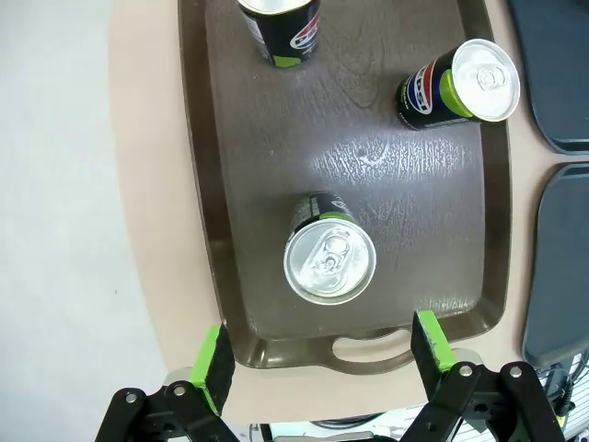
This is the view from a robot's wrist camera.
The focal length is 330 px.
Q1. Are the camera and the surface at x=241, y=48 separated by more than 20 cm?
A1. yep

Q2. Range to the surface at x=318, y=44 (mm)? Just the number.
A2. 267

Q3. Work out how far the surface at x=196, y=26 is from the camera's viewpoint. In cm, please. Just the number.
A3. 25.6

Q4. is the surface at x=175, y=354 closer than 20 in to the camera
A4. yep

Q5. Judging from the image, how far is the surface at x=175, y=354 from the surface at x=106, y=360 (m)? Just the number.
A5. 0.109

